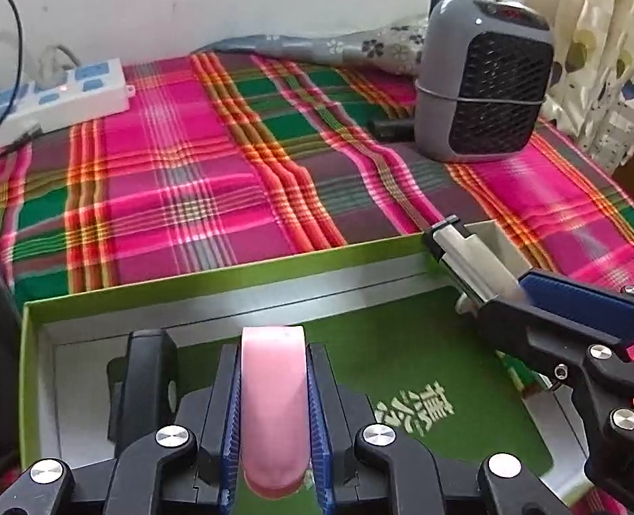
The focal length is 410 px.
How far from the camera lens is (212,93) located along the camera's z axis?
341mm

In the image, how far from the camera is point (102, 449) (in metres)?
0.133

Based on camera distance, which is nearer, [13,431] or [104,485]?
[104,485]

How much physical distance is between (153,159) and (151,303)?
0.480 feet

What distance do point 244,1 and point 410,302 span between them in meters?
0.378

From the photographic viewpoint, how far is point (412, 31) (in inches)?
16.79

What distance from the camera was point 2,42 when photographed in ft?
0.975

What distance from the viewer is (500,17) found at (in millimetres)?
221

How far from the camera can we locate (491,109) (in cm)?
26.5

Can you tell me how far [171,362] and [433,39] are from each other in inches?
9.70

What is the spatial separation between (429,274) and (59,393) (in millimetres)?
194

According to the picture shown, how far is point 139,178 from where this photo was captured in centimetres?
24.9

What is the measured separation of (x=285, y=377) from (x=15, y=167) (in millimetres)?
282

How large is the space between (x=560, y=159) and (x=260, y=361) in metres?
0.379

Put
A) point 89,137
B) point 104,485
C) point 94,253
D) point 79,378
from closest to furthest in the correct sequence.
point 104,485 < point 79,378 < point 94,253 < point 89,137

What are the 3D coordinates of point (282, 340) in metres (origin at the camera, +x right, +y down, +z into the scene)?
(-0.009, 0.022, 0.109)

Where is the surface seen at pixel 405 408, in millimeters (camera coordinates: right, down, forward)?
(40, 66, 171)

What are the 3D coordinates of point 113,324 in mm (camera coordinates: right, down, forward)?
(-87, 30, 160)

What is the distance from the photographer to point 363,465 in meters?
0.075

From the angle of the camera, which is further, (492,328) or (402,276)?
(402,276)

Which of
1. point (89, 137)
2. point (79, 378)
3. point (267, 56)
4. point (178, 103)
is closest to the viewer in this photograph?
point (79, 378)

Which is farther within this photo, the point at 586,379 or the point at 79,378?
the point at 79,378

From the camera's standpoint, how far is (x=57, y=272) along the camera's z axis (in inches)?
7.55
